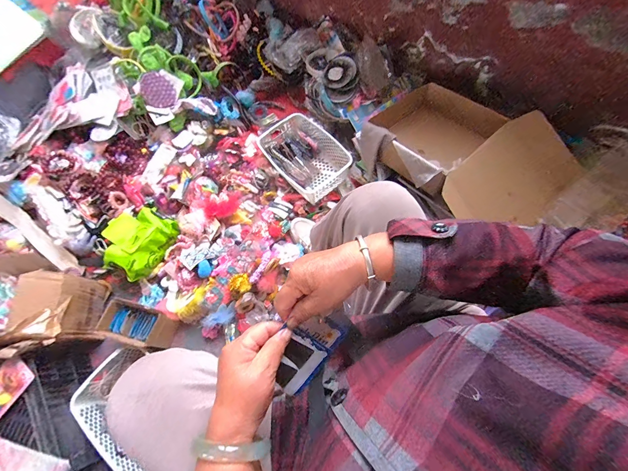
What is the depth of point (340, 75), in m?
0.887
